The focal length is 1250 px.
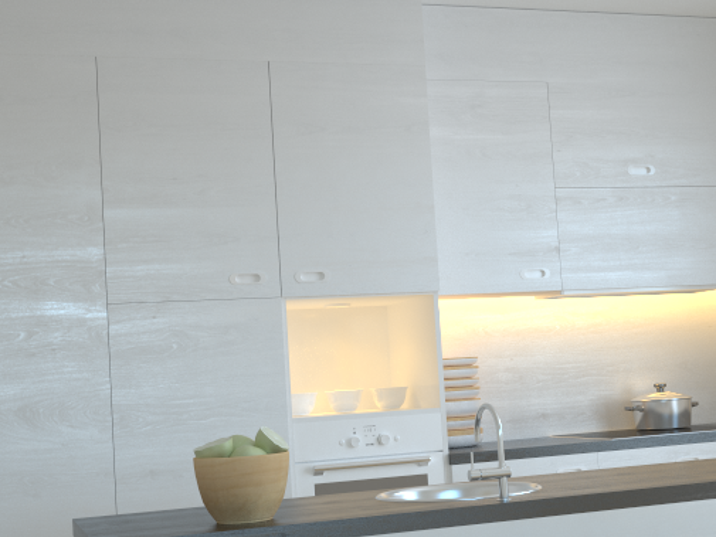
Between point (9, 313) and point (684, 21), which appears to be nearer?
point (9, 313)

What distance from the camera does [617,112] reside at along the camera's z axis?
516 centimetres

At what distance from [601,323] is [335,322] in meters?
1.22

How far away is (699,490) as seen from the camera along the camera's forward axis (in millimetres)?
2841

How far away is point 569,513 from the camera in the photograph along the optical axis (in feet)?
9.00

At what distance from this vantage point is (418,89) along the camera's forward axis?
4.69 metres

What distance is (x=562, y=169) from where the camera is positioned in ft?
16.6

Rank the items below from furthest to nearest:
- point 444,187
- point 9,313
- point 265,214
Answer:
point 444,187 → point 265,214 → point 9,313

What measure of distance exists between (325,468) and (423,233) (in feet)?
3.06

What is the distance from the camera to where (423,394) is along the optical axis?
15.7 ft

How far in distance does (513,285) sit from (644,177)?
2.49 feet

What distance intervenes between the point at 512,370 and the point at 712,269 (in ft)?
3.09

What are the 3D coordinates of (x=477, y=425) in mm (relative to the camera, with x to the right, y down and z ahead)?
(277, 366, 2902)

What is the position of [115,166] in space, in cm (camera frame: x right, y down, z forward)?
(-83, -35, 434)

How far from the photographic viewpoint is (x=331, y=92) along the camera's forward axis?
15.1ft

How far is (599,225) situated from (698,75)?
0.83m

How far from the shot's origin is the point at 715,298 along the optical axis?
5.65 meters

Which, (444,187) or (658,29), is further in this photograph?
(658,29)

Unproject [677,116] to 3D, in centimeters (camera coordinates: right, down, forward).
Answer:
(135, -64, 524)

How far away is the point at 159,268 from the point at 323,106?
84 centimetres

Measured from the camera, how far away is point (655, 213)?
5.16m

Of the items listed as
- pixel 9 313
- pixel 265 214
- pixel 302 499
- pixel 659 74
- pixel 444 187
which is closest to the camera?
pixel 302 499

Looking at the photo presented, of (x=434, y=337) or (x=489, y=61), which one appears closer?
(x=434, y=337)
